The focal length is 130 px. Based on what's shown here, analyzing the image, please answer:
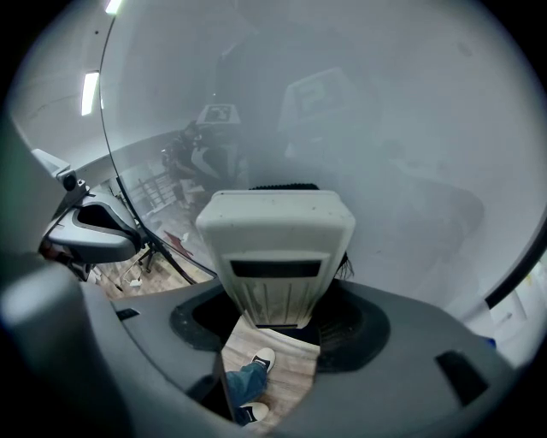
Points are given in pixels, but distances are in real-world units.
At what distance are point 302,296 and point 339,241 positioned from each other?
0.134ft

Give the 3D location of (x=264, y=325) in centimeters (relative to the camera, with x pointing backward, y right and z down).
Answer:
(-8.9, -1.0, 9.3)

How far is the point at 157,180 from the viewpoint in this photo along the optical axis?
162mm

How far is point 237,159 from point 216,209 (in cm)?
5.6

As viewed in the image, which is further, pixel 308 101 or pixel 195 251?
pixel 195 251

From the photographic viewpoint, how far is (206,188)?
0.394 ft

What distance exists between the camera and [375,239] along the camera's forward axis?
78mm

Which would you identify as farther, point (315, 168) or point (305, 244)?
point (315, 168)

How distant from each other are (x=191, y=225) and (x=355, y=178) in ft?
0.74

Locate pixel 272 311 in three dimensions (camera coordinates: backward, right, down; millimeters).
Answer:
(-75, -3, 65)

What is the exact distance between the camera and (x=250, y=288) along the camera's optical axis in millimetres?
61

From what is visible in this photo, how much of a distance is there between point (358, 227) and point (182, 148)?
168 mm

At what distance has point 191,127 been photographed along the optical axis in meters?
0.09

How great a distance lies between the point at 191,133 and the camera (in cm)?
8.8

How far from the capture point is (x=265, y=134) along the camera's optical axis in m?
0.07

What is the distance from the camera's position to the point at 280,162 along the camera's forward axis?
0.253 ft

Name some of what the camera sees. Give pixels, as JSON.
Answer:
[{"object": "whiteboard", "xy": [394, 129]}]

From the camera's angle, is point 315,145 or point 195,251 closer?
point 315,145
